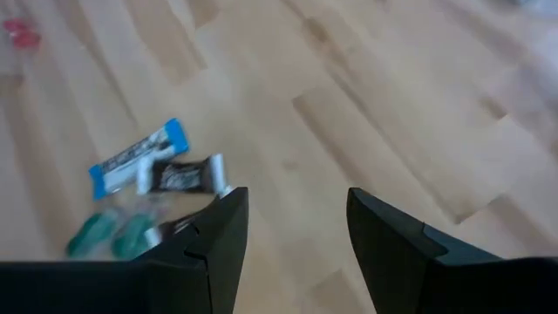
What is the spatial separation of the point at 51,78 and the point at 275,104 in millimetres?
249

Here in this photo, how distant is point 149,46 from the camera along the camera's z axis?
29.3 centimetres

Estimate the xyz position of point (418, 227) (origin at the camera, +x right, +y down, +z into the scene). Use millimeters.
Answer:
(36, 18, 72)

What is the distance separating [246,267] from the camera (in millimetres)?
218

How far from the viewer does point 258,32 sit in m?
0.28

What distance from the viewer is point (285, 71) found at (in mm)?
260

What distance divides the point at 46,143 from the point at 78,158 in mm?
43

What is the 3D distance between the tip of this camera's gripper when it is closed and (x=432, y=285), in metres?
0.06

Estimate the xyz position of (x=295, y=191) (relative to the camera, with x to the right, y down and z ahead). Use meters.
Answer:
(0.014, 0.029, 0.228)

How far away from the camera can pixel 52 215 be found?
0.26m

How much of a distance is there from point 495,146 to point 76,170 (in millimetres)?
360

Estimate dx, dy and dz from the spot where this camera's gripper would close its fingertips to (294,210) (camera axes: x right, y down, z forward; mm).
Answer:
(2, 25, 115)

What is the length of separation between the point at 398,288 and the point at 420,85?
21.0cm

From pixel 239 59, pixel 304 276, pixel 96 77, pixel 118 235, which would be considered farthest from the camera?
pixel 96 77

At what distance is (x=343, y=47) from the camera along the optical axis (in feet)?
0.84

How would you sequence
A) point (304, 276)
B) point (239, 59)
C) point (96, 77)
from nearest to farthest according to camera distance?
1. point (304, 276)
2. point (239, 59)
3. point (96, 77)

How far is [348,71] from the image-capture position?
250mm

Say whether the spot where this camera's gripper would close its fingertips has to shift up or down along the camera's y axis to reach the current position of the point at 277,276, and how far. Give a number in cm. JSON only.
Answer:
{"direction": "down", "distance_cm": 7.2}

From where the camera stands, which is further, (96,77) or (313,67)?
(96,77)

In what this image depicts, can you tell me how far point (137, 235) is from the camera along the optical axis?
22.7 cm

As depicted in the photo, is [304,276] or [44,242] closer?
[304,276]

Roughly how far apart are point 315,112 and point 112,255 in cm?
20.7

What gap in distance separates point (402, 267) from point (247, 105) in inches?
8.26

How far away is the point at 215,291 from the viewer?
6.7 centimetres

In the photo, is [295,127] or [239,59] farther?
[239,59]

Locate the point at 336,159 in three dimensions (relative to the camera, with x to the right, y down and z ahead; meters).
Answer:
(0.047, 0.003, 0.230)

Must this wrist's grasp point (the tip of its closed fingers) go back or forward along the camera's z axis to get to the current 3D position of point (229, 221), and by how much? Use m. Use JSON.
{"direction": "back", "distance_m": 0.032}
